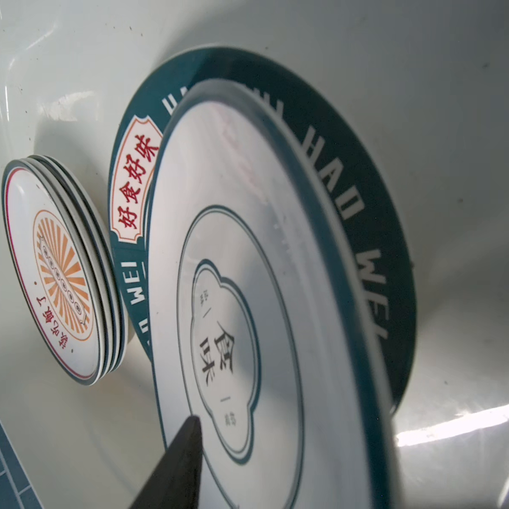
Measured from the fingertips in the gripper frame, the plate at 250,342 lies 0.0 cm to the left, 0.8 cm up and 2.9 cm forward.
